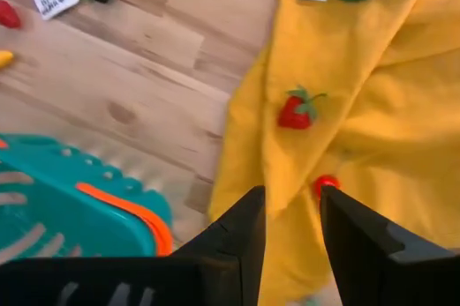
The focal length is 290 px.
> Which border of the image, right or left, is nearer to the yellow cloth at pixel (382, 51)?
right
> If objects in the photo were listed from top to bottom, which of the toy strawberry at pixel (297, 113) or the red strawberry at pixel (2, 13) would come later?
the toy strawberry
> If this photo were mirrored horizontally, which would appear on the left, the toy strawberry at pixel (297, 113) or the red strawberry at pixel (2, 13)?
the toy strawberry
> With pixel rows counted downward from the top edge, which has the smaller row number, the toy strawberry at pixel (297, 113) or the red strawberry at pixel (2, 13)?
the red strawberry
